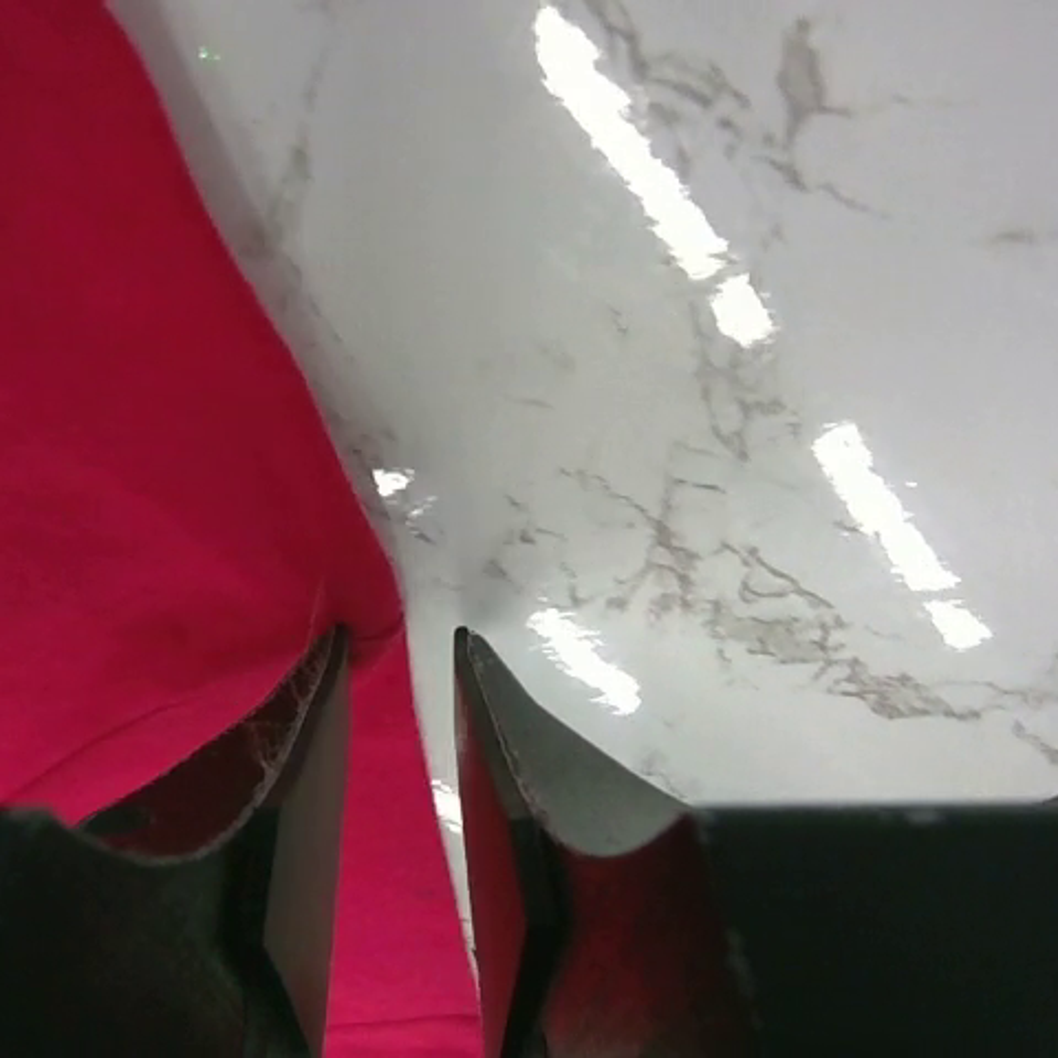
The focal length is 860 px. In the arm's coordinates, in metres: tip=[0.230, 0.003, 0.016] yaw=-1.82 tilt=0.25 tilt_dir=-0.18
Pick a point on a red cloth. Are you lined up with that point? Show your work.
Red cloth: at (34, 512)
Spot straight below the gripper: (399, 626)
Gap right in the image ~ -0.058 m
Gap up in the image ~ 0.026 m
Image right, in the arm's axes = (cos(yaw), sin(yaw)) = (cos(-1.82), sin(-1.82)) = (-0.247, -0.969)
Image up, in the arm's axes = (-sin(yaw), cos(yaw)) = (0.969, -0.247)
Move = gap right * image right + gap up * image up = -0.058 * (-0.247, -0.969) + 0.026 * (0.969, -0.247) = (0.040, 0.050) m
New position = tip + move = (0.230, 0.003) + (0.040, 0.050) = (0.270, 0.053) m
Length of the move = sqrt(0.040**2 + 0.050**2) = 0.064 m
Lined up (within 0.02 m)? 0.064 >= 0.02, so no
